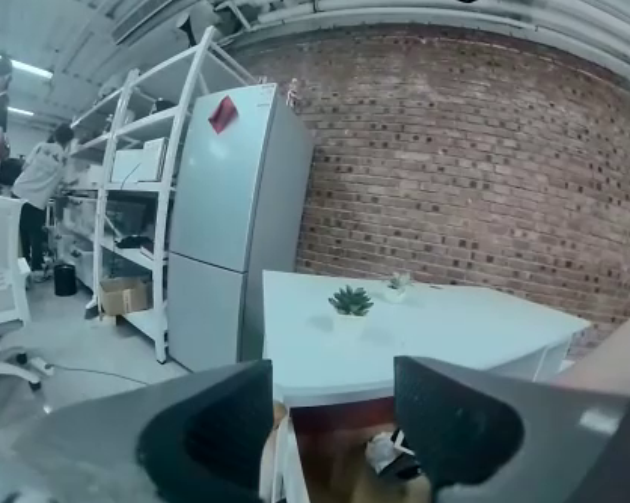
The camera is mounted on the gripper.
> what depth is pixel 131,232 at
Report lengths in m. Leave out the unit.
1.77
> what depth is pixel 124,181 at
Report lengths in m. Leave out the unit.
1.22
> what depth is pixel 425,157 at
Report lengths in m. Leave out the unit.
1.14
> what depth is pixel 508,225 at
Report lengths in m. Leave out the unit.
1.00
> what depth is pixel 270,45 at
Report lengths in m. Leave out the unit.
1.46
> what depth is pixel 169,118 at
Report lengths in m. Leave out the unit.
1.01
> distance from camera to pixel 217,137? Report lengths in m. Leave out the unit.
0.93
